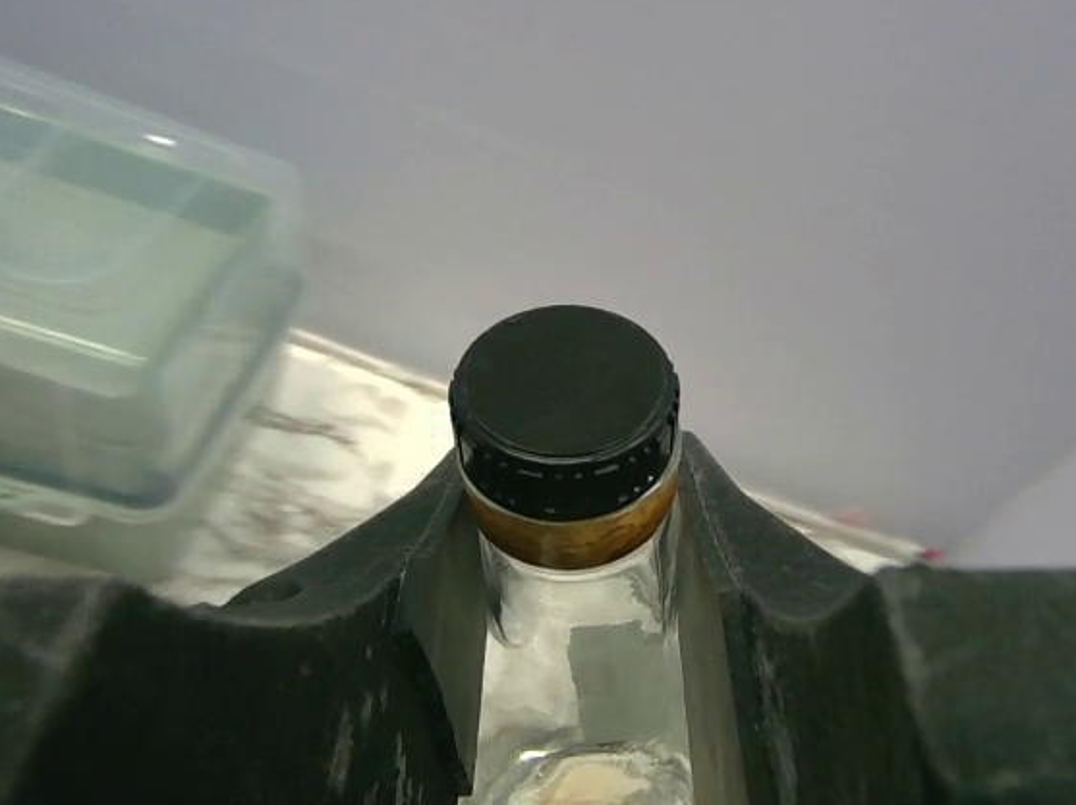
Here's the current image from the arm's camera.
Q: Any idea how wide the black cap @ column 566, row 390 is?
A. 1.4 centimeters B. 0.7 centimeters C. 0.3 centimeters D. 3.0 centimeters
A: D
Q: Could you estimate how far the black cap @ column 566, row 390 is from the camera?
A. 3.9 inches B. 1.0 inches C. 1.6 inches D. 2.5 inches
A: A
